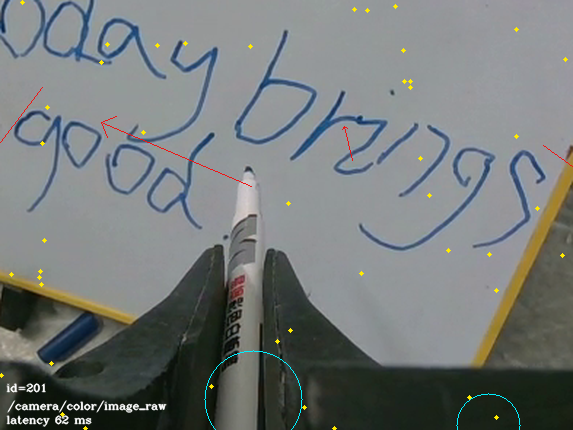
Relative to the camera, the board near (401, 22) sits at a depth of 26.2 cm.
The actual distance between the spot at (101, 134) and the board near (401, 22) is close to 16.9 cm.
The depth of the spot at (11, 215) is 34.7 cm.
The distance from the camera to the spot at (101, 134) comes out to 31.3 cm.
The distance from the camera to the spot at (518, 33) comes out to 25.5 cm.
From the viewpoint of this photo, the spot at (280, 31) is 27.3 cm away.
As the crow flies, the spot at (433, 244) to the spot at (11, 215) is 25.1 cm.
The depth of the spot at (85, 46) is 29.3 cm.
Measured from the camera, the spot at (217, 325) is 11.9 cm away.
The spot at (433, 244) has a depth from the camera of 29.9 cm.
